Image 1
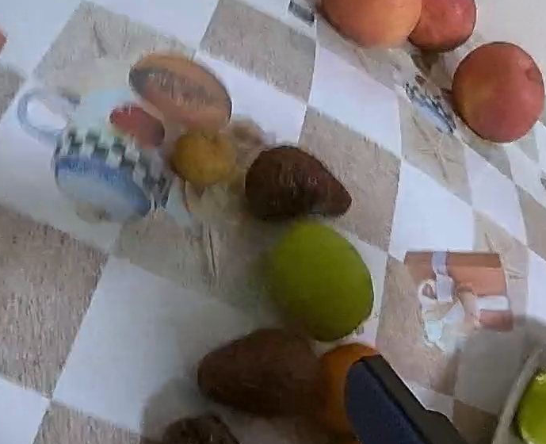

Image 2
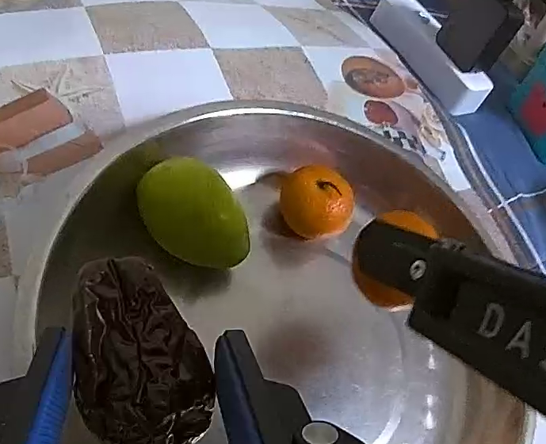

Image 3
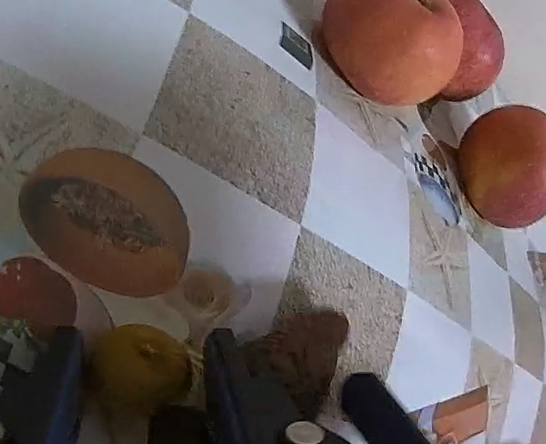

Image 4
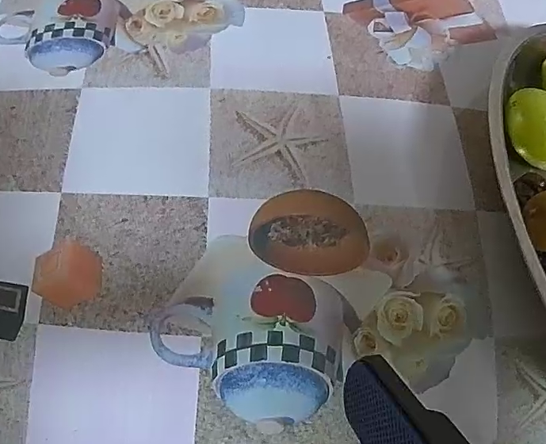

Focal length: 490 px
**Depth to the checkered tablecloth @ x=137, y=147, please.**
Around 216 millimetres.

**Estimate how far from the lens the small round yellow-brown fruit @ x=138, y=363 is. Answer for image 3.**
That's 109 millimetres.

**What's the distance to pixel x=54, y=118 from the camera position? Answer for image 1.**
Roughly 189 millimetres from the viewpoint.

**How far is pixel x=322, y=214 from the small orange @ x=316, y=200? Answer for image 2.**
That's roughly 7 millimetres.

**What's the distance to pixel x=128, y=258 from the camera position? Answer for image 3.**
Roughly 133 millimetres from the viewpoint.

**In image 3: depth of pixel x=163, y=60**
158 millimetres.

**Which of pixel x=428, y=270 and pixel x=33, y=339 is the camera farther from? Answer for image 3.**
Pixel x=428, y=270 is more distant.

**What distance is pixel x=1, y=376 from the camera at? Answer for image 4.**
I'd say 166 millimetres.

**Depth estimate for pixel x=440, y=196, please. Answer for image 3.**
263 millimetres or so.

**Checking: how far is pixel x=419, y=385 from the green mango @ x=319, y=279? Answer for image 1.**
~97 millimetres

